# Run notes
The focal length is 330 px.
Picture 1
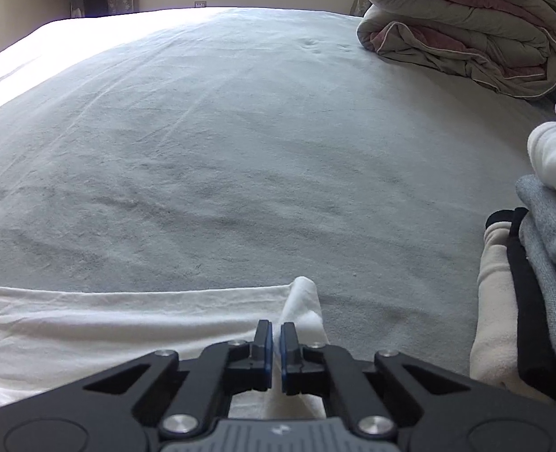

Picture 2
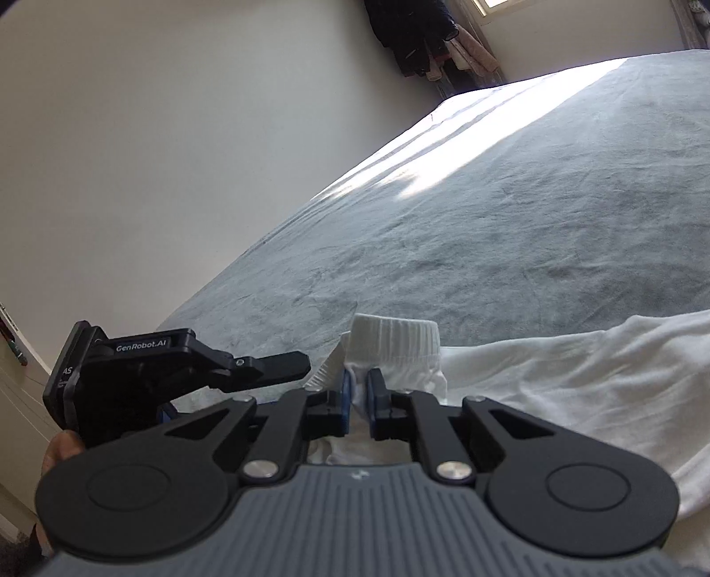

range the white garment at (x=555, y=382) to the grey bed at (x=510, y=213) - 22.7 centimetres
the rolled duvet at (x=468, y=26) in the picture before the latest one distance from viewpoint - 52.7 centimetres
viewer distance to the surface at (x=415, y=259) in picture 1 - 23.7 centimetres
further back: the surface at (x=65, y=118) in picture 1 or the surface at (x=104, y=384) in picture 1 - the surface at (x=65, y=118) in picture 1
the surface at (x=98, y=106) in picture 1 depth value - 41.6 centimetres
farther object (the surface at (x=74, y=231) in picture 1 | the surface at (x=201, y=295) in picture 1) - the surface at (x=74, y=231) in picture 1
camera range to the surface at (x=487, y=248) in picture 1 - 22.0 centimetres
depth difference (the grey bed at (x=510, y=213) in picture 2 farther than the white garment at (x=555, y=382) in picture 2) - 17.2 centimetres
